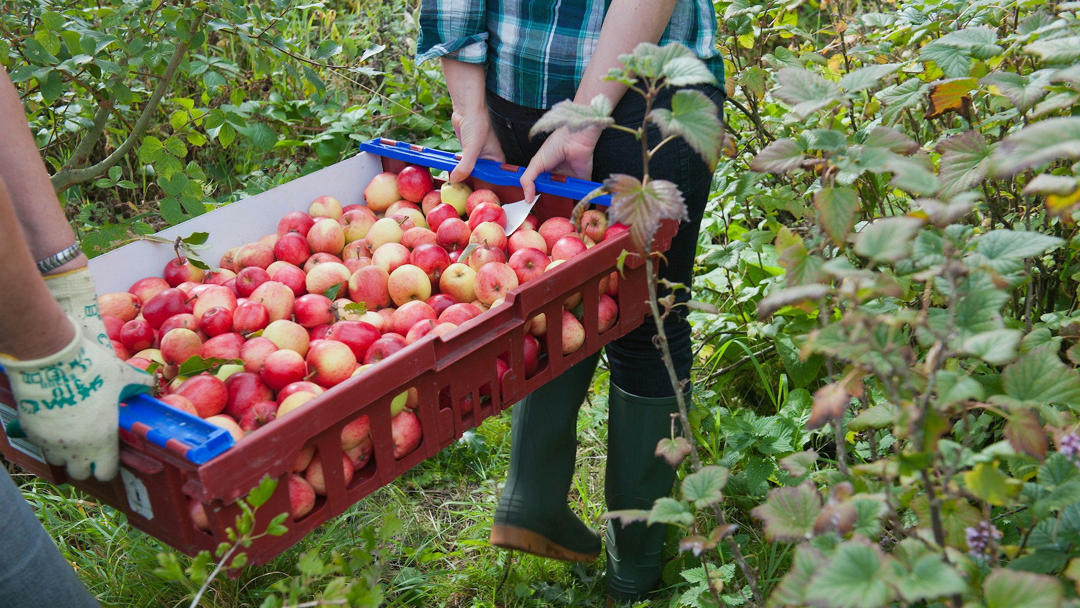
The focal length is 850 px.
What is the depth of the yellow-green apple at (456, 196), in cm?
195.6
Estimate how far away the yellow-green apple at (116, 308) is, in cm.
158.0
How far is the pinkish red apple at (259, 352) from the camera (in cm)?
147.2
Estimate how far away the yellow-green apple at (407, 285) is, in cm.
169.4
